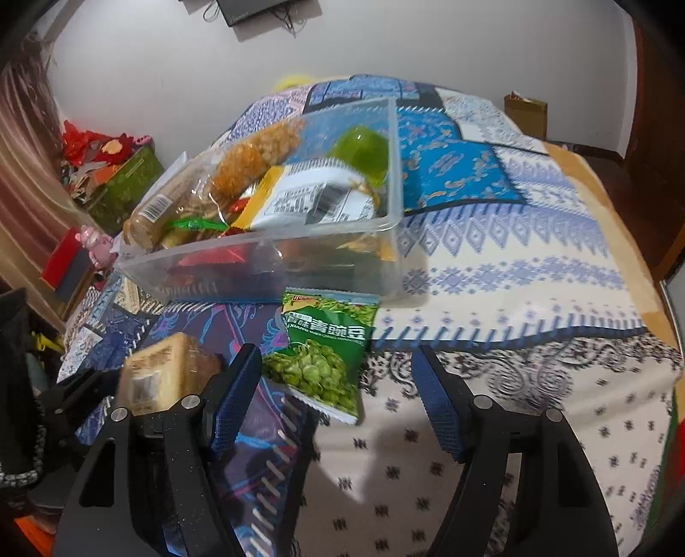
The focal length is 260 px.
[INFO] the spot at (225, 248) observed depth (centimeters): 13.6
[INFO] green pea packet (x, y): (326, 351)
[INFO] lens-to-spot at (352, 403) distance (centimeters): 11.3
